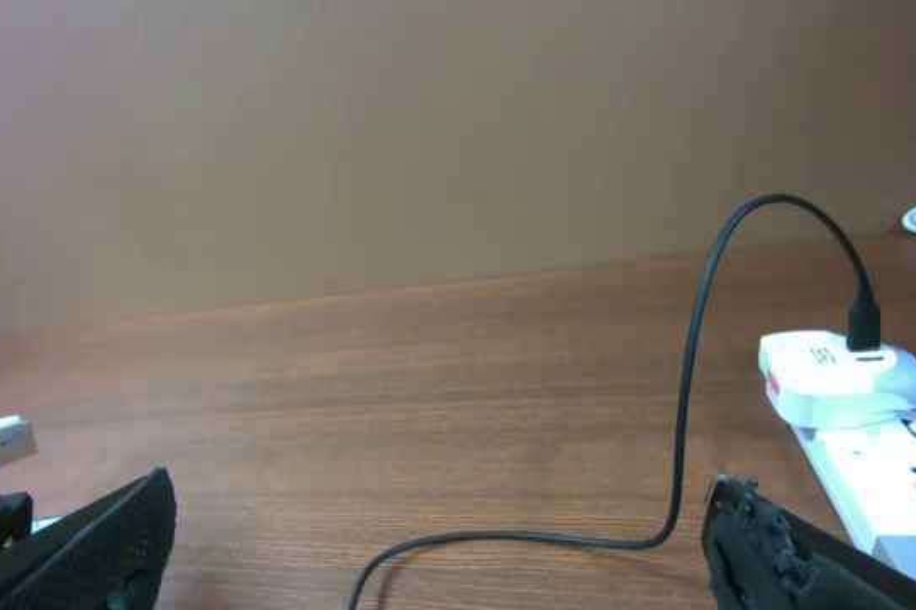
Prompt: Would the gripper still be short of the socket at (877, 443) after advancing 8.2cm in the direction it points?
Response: Yep

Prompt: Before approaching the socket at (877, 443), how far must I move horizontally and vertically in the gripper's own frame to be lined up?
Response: It's 0.227m to the right and 0.113m down.

